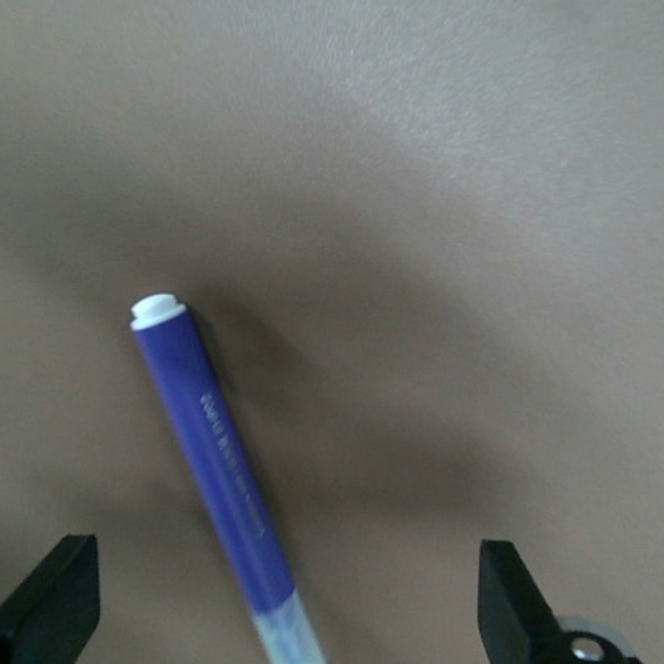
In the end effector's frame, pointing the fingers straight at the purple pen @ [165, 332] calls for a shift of 3.4 cm to the left and 5.5 cm up.
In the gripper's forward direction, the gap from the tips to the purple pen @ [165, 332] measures 1.4 cm.
